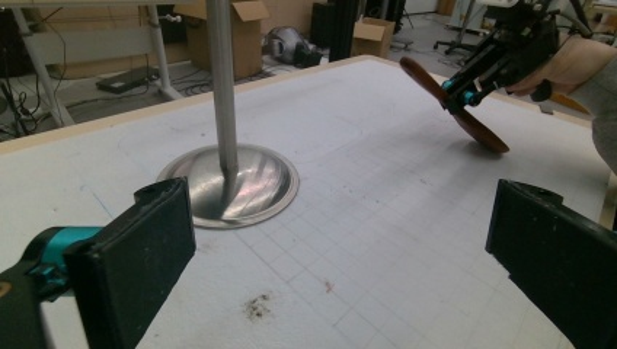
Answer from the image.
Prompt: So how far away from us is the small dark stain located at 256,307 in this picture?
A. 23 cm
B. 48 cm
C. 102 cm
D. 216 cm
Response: A

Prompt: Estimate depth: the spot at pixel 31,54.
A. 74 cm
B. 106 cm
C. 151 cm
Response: C

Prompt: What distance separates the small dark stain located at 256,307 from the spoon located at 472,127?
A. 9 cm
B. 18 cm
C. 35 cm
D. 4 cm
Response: C

